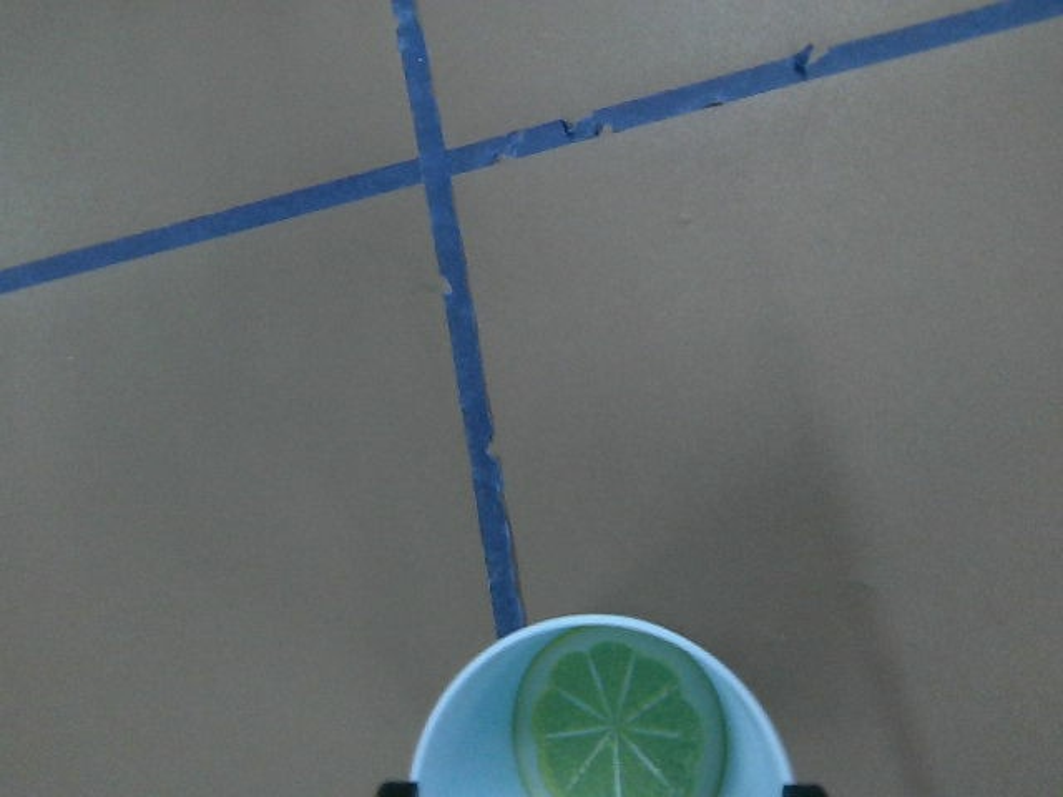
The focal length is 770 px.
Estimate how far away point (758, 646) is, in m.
0.229
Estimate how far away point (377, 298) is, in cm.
26.8
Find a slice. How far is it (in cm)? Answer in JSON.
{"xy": [618, 718], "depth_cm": 22.6}
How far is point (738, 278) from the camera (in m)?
0.247
